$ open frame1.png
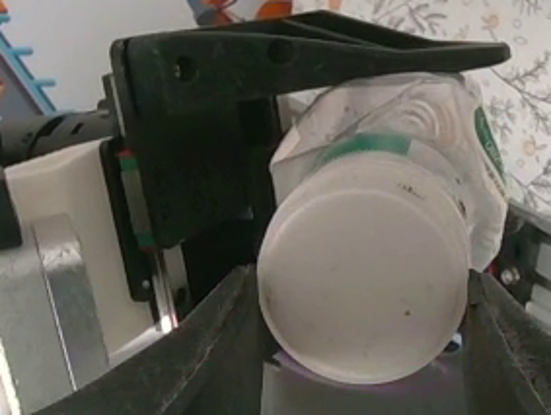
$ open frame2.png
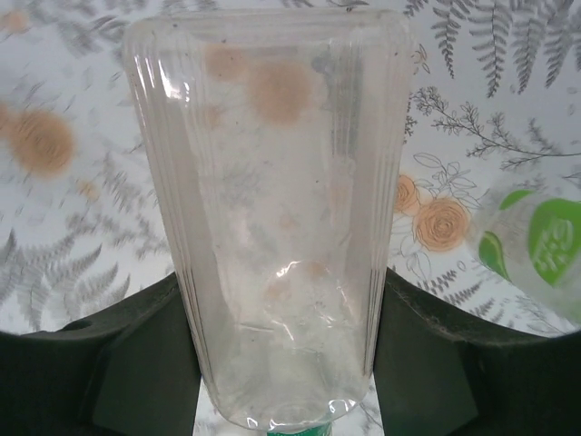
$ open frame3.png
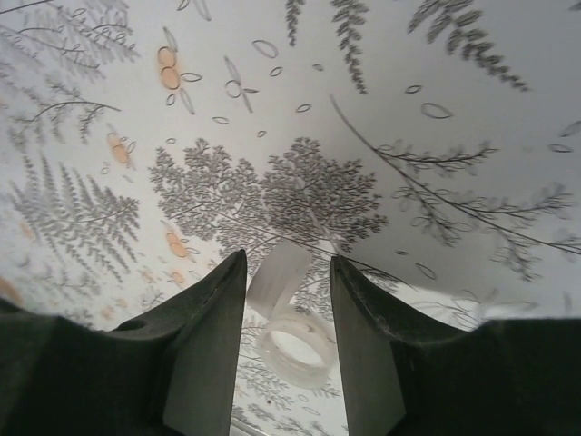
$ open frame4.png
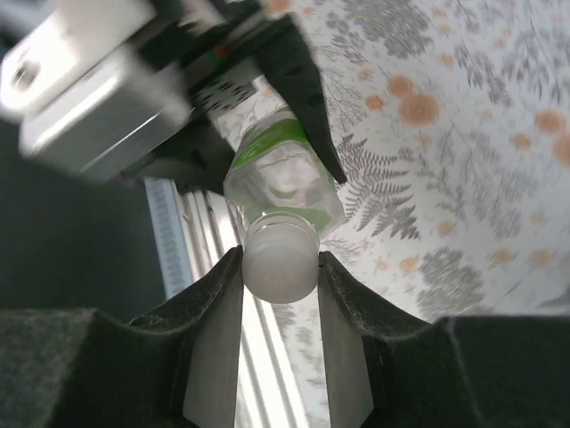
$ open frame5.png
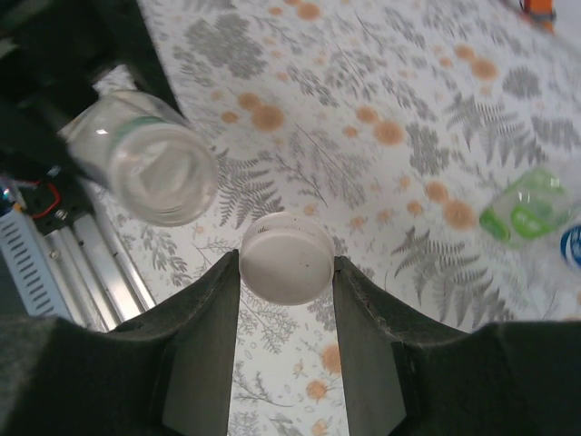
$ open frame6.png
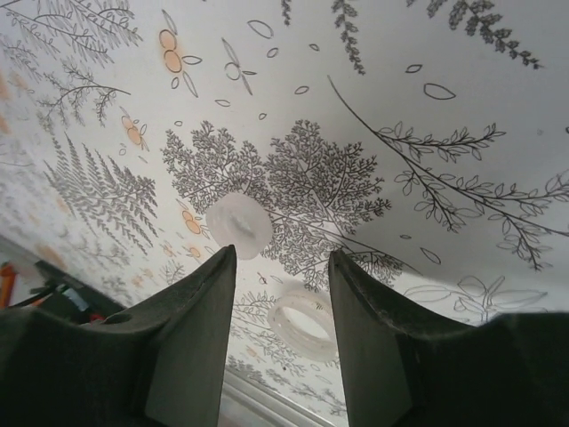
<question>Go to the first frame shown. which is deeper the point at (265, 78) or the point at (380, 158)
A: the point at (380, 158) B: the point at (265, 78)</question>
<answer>B</answer>
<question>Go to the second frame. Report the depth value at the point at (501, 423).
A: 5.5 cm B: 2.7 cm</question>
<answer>A</answer>
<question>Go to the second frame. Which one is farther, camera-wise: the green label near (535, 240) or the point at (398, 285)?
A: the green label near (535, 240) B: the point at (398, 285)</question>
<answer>A</answer>
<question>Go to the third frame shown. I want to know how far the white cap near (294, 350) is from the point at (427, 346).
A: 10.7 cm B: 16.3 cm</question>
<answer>B</answer>
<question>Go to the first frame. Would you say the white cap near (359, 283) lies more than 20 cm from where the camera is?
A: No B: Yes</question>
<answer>A</answer>
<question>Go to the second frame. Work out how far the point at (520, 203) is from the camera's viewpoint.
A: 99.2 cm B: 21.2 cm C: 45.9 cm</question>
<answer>B</answer>
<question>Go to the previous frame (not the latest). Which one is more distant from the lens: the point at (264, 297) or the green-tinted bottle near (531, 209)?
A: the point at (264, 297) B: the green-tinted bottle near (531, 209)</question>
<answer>B</answer>
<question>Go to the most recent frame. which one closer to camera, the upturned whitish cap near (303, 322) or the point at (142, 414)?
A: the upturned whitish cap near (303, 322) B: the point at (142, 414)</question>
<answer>B</answer>
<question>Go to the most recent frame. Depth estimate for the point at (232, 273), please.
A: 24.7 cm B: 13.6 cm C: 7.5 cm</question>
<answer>B</answer>
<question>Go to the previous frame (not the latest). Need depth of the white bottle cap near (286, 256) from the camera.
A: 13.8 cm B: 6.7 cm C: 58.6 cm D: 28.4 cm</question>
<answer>A</answer>
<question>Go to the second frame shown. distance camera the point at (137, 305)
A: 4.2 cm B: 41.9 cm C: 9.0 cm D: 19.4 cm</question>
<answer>C</answer>
